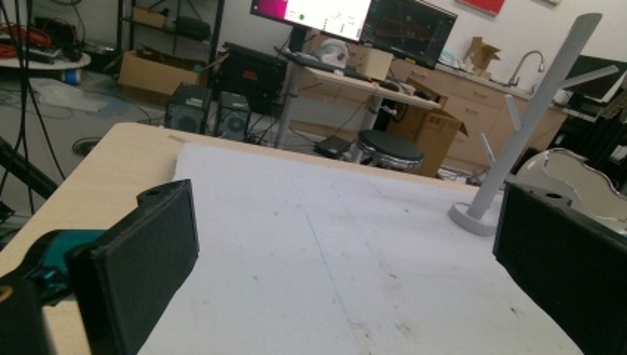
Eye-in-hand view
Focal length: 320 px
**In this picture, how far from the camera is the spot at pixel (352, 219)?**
about 0.35 meters

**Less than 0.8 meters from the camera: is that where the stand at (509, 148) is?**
yes

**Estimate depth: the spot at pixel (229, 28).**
about 2.91 meters

